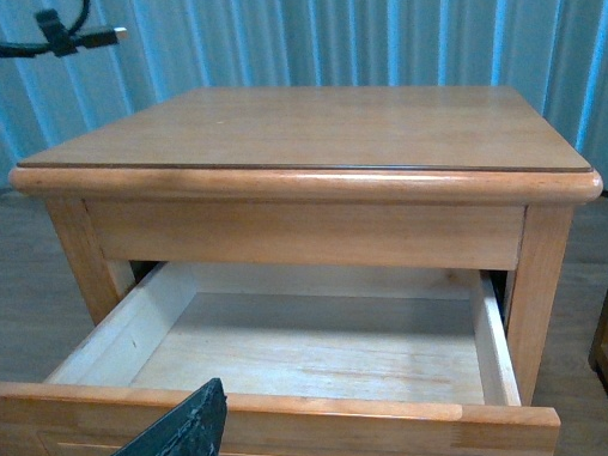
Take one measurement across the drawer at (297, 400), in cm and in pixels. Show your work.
True span ≈ 32.2 cm
Edge pixels: (40, 384), (557, 418)
Span in the image = sqrt((557 - 40)^2 + (418 - 384)^2) = 518 px
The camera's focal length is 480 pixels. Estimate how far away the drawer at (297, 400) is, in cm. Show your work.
Depth = focal length * true span / span in the image = 480 * 32.2 / 518 = 29.8 cm
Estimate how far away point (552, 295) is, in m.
0.418
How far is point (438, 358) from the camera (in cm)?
46.7
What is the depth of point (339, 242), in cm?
40.7
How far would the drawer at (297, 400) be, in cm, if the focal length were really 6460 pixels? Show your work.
Depth = focal length * true span / span in the image = 6460 * 32.2 / 518 = 401.6 cm
